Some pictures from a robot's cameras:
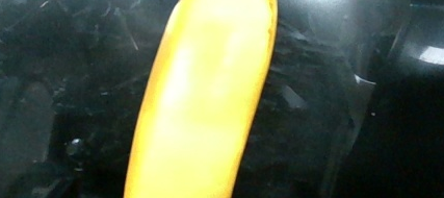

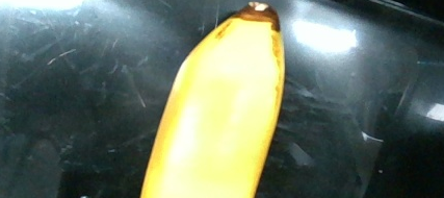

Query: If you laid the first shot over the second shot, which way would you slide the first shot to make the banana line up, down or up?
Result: down
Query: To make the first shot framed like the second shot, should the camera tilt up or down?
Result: up
